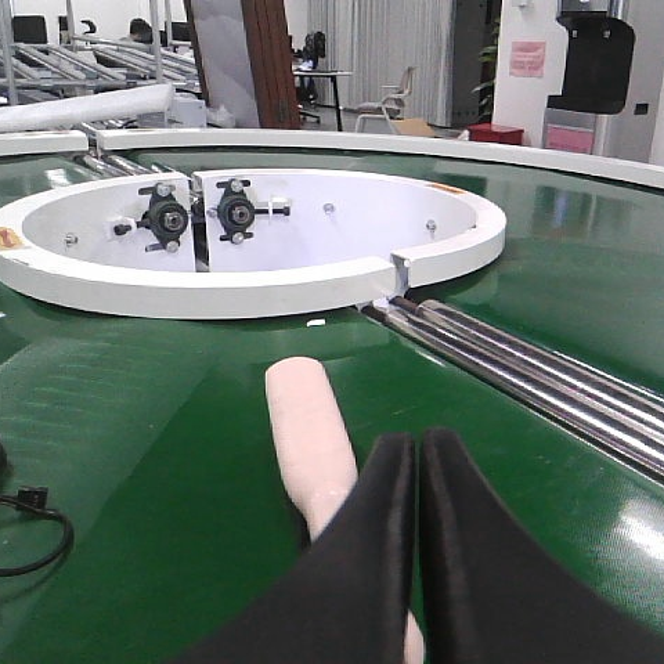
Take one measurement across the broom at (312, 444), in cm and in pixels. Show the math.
Actual size ≈ 3.7 cm
Opposite edges: (277, 456), (345, 434)
Size in pixels = √((345 - 277)² + (456 - 434)²) = 71 px
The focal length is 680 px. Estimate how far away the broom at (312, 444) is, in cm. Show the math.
Depth = focal length · actual size / size in pixels = 680 · 3.7 / 71 = 35.4 cm
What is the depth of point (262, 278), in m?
0.638
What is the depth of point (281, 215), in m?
1.150
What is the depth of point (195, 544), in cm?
36.1
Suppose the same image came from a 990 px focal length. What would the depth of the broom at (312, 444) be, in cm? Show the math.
Depth = focal length · actual size / size in pixels = 990 · 3.7 / 71 = 51.6 cm
